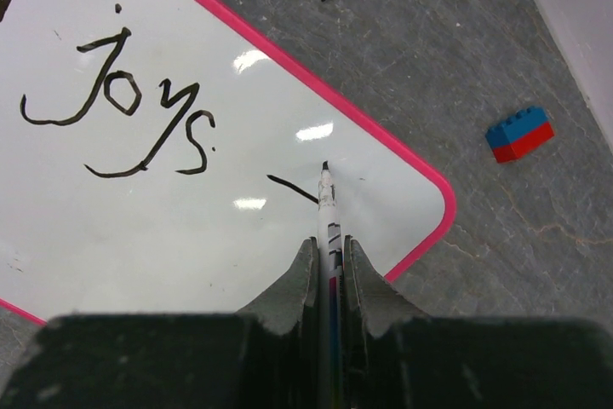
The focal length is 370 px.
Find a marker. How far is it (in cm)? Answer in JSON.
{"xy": [328, 219], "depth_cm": 14.9}
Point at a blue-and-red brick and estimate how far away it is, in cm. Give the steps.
Pixel: (524, 131)
Opposite edges: (493, 150), (547, 118)
Size in pixels = sqrt((547 - 493)**2 + (150 - 118)**2) = 63 px
Real size ~ 6.9 cm
Distance = focal length * real size / size in pixels = 370 * 6.9 / 63 = 40.5 cm
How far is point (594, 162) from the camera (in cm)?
48.5
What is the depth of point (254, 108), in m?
0.18
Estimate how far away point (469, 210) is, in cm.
42.7
